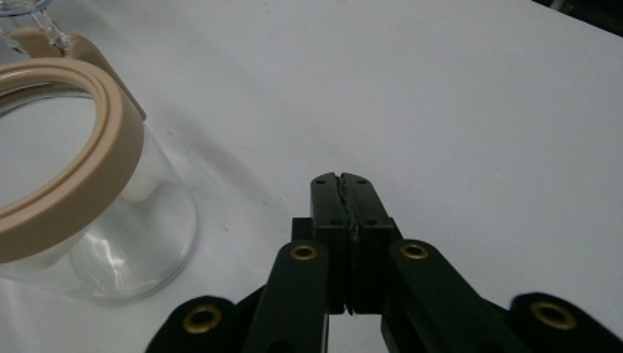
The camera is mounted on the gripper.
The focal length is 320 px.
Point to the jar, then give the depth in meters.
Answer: (80, 199), 0.104 metres
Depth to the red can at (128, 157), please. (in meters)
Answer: This image doesn't seem to have a red can in it.
